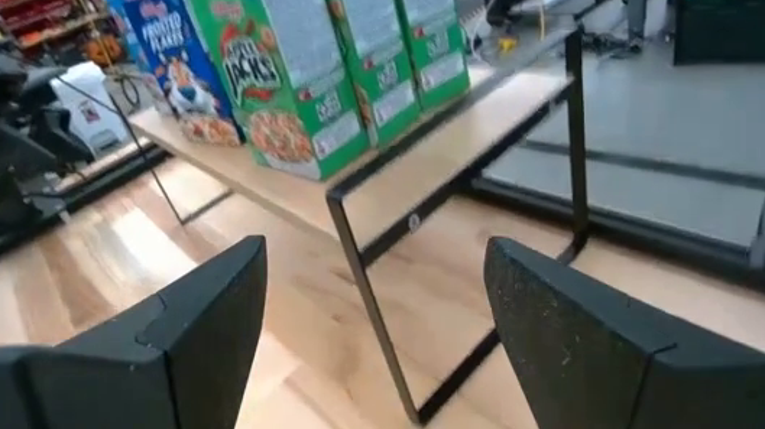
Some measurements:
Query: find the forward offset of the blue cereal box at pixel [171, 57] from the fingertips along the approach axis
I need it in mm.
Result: Looks like 262 mm.
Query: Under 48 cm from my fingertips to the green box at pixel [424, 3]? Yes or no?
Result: yes
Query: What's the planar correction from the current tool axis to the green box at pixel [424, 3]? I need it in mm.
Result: It's 43 mm right and 55 mm up.
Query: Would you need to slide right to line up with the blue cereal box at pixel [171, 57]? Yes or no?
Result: no
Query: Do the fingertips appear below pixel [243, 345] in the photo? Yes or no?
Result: No.
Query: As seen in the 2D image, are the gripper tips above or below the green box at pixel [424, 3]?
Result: The gripper tips appear below the green box at pixel [424, 3] in the 2D image.
